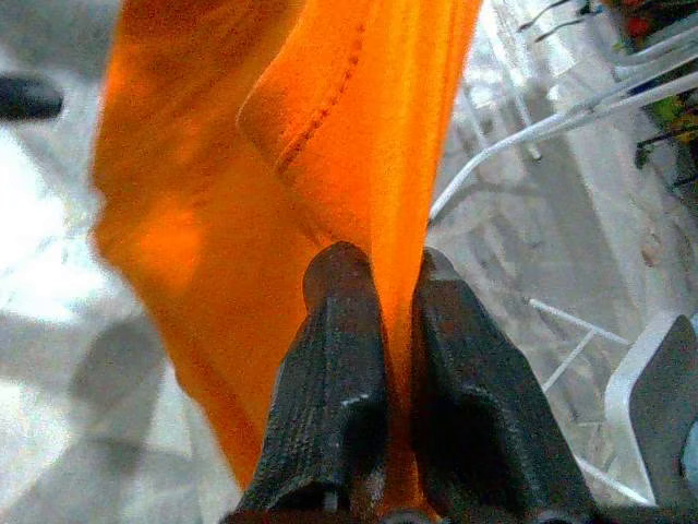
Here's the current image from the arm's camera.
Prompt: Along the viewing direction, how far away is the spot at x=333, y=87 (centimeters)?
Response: 9.3 centimeters

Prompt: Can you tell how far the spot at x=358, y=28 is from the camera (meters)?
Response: 0.087 meters

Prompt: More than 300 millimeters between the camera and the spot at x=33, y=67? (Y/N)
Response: Y

